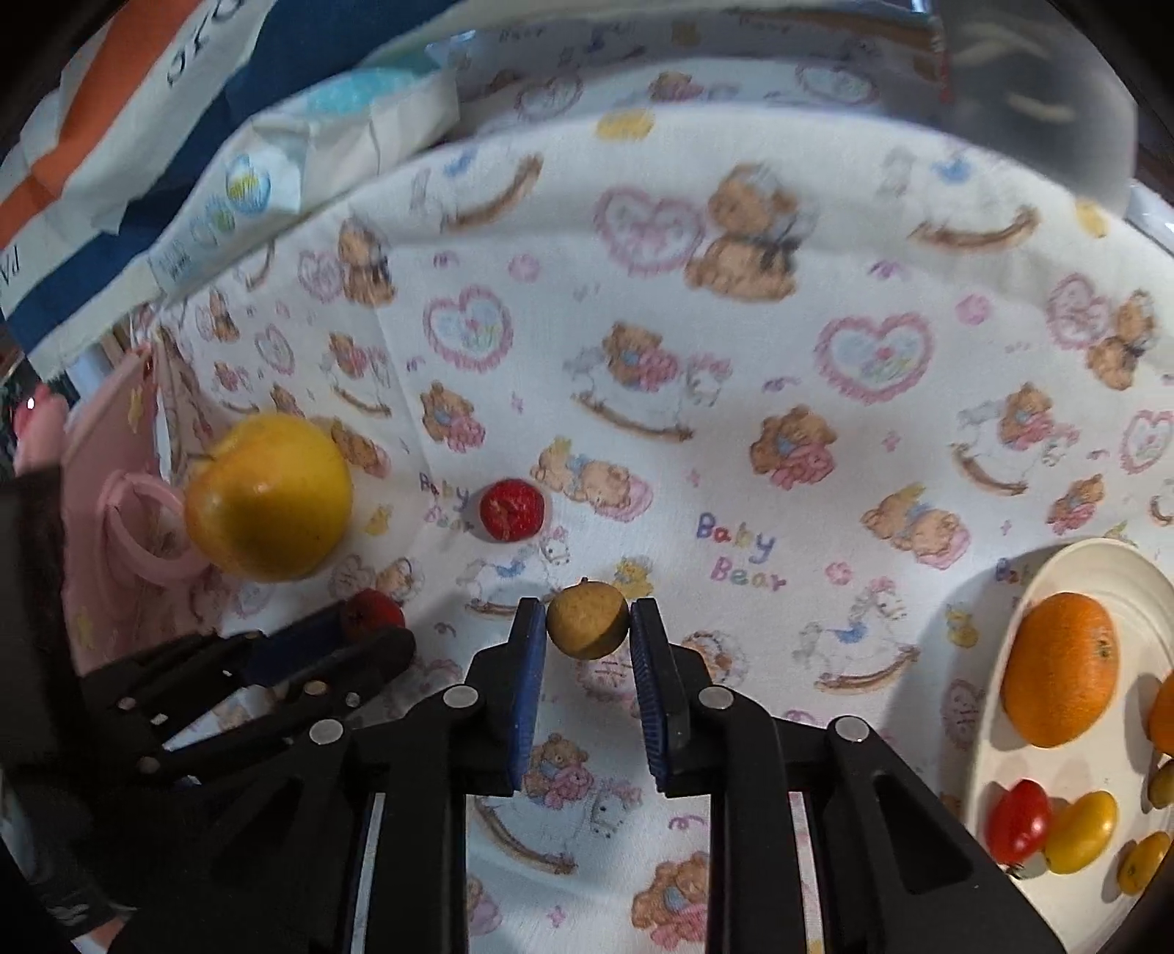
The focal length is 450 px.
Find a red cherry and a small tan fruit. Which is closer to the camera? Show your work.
Red cherry: pixel (511, 505), depth ≈ 17.4 cm
Small tan fruit: pixel (588, 614), depth ≈ 12.2 cm
Depths: 12.2 < 17.4
Closer: small tan fruit
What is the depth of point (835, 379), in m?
0.114
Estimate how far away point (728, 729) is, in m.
0.070
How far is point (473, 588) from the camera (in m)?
0.176
